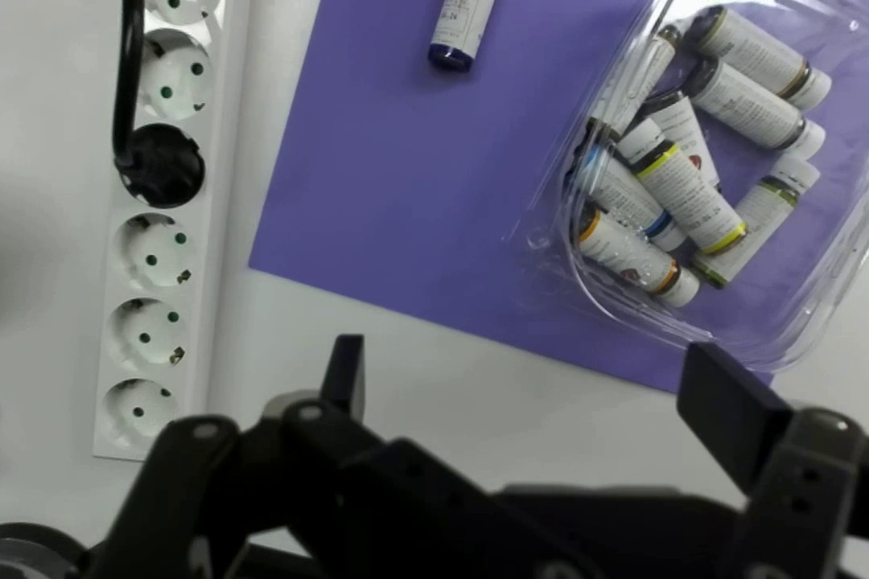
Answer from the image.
- If you subtract the horizontal image position of the white power strip from that of the lid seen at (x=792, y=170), measured from the left edge, is the result positive?
= yes
- If the white power strip is towed to the right on screen, is it being pulled toward the lid?
= yes
